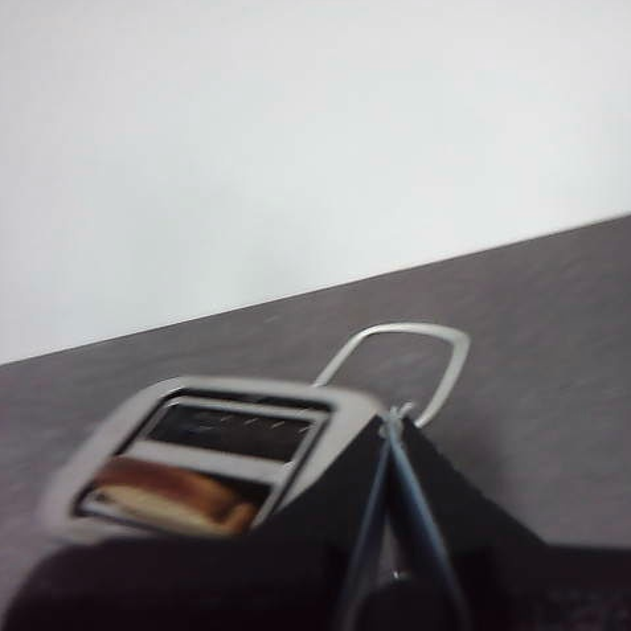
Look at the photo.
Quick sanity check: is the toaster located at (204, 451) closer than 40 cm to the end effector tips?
Yes.
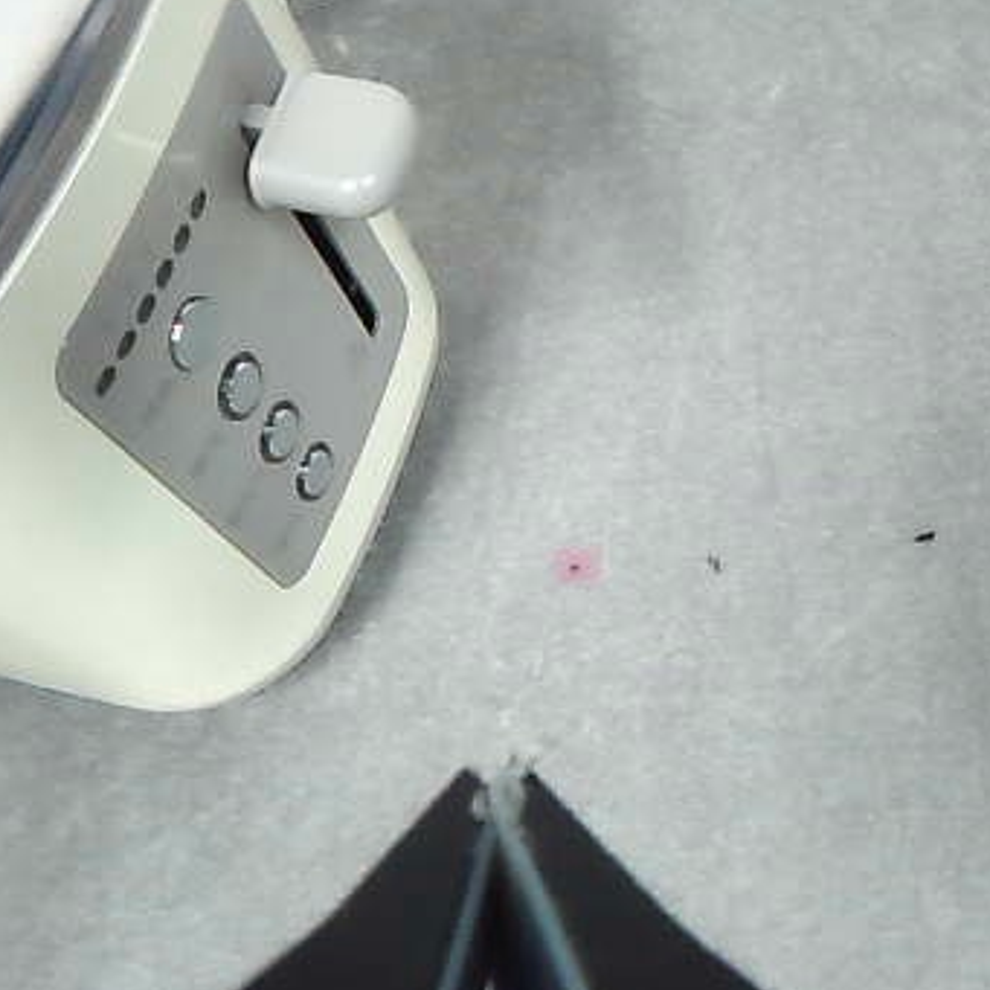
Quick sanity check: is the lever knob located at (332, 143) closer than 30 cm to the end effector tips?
Yes.
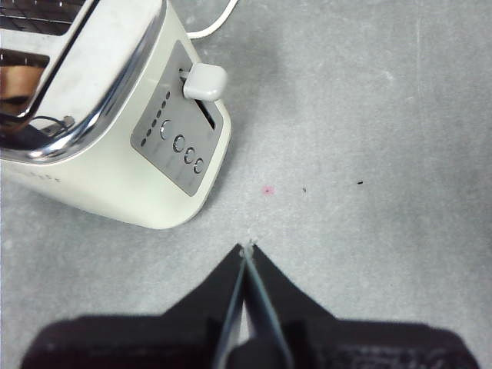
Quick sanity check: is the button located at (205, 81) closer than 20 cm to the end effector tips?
Yes.
